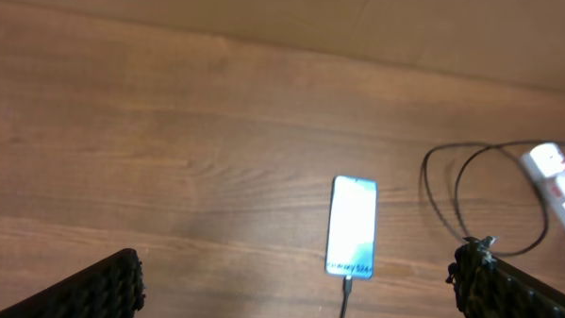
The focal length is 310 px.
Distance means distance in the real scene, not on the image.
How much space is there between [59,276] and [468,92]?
777 mm

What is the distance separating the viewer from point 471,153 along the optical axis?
0.570 m

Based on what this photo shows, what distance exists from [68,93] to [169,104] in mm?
167

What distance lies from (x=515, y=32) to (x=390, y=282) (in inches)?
18.57

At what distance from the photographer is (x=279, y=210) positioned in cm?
50.1

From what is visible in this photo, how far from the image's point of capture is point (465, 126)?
0.587 metres

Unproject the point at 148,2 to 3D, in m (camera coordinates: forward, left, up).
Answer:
(0.530, 0.231, 0.271)

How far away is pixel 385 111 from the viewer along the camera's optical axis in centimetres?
57.7

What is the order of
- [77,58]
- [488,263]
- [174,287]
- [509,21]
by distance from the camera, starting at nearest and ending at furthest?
[488,263] → [174,287] → [509,21] → [77,58]

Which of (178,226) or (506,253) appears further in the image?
(506,253)

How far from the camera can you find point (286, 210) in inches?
19.76

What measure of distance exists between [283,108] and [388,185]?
231 mm

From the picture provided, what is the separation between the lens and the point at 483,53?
0.561 meters

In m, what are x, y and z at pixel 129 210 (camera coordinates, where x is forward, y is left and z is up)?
(0.475, 0.235, -0.080)

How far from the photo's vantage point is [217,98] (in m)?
0.549

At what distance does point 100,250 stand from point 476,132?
68.6 centimetres

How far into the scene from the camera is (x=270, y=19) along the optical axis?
540mm

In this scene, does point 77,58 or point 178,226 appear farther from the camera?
point 77,58

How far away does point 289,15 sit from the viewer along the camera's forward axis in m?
0.526

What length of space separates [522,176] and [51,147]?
82.9 cm

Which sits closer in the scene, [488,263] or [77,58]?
[488,263]

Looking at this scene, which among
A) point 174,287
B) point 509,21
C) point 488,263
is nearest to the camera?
point 488,263

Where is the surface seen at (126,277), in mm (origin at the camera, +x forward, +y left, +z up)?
(86, 43, -33)
